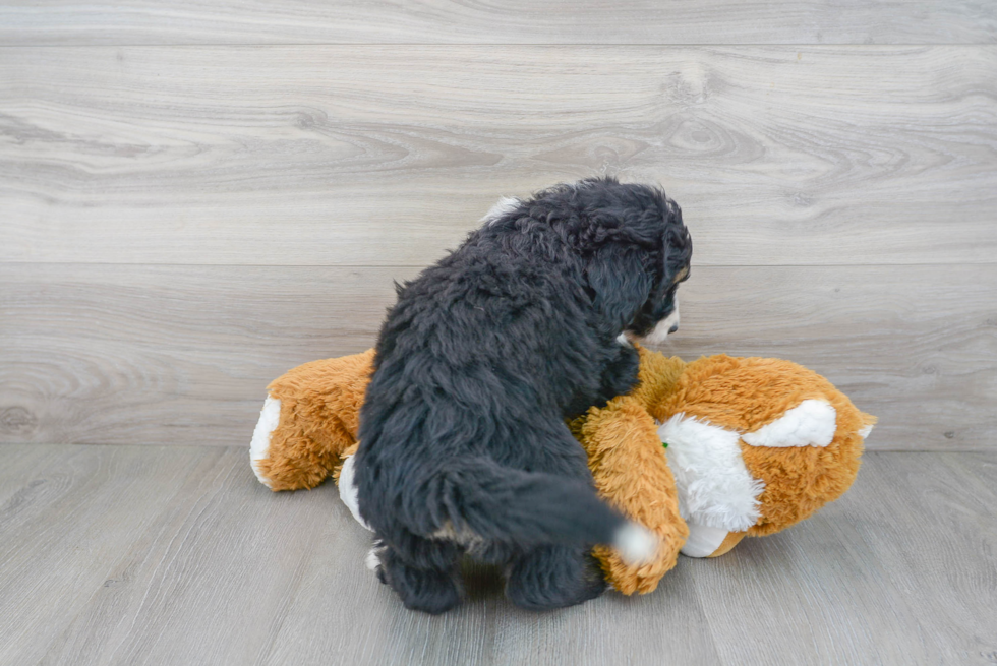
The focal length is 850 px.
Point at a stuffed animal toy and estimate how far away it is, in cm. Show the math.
Pixel: (632, 445)
Edges: (255, 430), (856, 461)
Span in the image = sqrt((856 - 255)^2 + (461 - 430)^2) = 602 px
Physical span ≈ 45.4 cm
Depth = focal length * physical span / span in the image = 850 * 45.4 / 602 = 64.1 cm
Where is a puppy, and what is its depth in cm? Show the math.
Pixel: (513, 395)
Edges: (421, 608), (604, 178)
Span in the image = sqrt((604 - 421)^2 + (608 - 178)^2) = 467 px
Physical span ≈ 31.9 cm
Depth = focal length * physical span / span in the image = 850 * 31.9 / 467 = 58.1 cm
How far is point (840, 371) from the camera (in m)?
0.815
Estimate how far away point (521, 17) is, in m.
0.748
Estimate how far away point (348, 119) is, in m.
0.771
